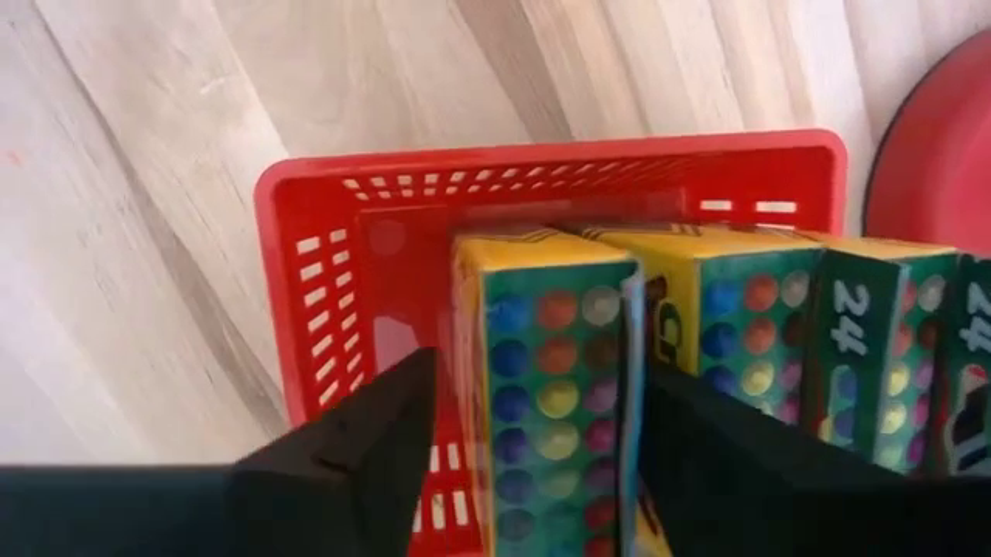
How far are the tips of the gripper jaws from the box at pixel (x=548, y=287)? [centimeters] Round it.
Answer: 3
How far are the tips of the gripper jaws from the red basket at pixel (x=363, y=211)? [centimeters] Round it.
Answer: 9
